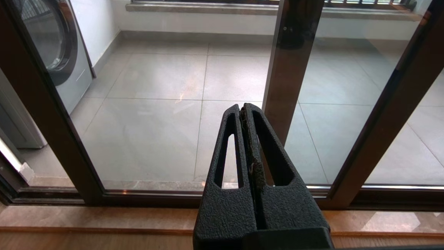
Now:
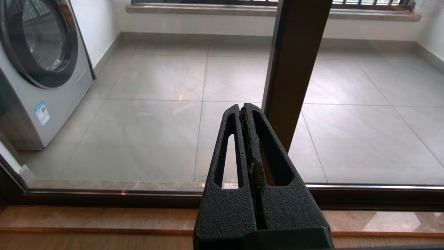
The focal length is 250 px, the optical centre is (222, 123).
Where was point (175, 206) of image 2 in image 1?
[175, 205]
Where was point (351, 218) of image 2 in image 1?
[351, 218]
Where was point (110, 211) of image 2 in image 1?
[109, 210]
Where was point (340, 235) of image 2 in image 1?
[340, 235]
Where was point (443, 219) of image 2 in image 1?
[443, 219]
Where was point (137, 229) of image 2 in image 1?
[136, 228]
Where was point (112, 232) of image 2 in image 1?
[112, 231]
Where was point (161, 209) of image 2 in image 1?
[161, 208]
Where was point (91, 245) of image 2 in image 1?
[91, 244]
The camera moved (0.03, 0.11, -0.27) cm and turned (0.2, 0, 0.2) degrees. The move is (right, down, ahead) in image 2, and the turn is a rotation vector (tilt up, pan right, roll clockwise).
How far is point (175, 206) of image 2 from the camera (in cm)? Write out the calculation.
In image 1: (175, 205)
Lens distortion: small
Corrected for the turn = (175, 205) rotated by (-0.2, 0, -0.2) degrees = (175, 206)
Parallax in x = 175 - 175 = 0 px, too small to triangulate
Depth ~ 91.8 cm
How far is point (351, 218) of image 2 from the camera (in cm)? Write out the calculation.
In image 1: (351, 218)
Lens distortion: small
Corrected for the turn = (351, 218) rotated by (-0.2, 0, -0.2) degrees = (352, 219)
Parallax in x = 352 - 351 = 1 px, too small to triangulate
Depth ~ 99.1 cm
